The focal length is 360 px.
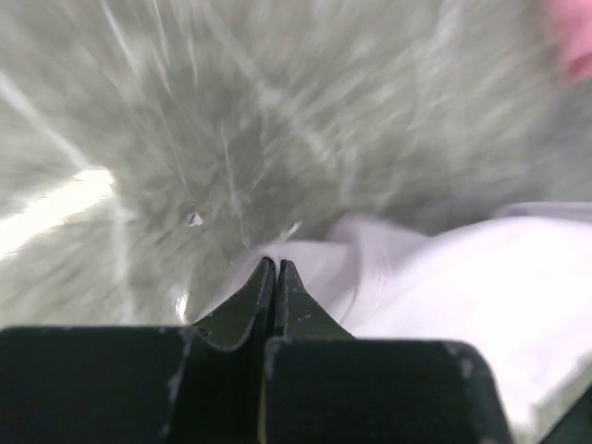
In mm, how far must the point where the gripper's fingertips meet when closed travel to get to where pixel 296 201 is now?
119

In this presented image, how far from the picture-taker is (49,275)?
211 millimetres

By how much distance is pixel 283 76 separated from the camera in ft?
0.815

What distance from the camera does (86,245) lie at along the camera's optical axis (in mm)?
216

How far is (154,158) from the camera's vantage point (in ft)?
0.737

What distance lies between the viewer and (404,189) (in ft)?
0.973

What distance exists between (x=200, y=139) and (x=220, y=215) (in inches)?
2.03

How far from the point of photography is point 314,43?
254 millimetres

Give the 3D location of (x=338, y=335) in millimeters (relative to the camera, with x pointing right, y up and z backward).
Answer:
(10, -24, -80)

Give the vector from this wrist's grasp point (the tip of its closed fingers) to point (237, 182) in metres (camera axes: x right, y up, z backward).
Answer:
(-0.033, 0.046, -0.096)

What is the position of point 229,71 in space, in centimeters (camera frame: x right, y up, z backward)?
(-4.2, 10.0, -23.5)

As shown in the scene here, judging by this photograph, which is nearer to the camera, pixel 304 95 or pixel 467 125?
pixel 304 95

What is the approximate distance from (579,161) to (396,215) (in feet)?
0.775

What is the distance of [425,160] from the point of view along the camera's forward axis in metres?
0.301

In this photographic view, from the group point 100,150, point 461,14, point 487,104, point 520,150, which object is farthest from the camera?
point 520,150

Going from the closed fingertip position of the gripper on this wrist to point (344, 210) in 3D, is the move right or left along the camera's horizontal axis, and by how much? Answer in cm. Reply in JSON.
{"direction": "right", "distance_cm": 4.4}

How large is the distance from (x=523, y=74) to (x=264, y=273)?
34.0 centimetres

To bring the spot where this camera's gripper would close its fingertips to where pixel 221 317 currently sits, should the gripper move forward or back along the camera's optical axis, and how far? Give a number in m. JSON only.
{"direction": "back", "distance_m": 0.064}

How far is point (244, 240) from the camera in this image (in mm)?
252

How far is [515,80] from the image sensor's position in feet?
1.077

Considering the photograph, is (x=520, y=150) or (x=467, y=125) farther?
(x=520, y=150)

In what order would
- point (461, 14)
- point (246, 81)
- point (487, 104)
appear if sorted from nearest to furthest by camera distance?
1. point (246, 81)
2. point (461, 14)
3. point (487, 104)

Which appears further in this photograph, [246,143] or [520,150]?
[520,150]

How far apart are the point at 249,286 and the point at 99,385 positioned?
80mm

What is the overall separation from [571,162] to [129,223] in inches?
16.53

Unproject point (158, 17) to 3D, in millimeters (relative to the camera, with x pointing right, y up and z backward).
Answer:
(-82, 125, -216)

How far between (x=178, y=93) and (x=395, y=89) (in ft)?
0.538
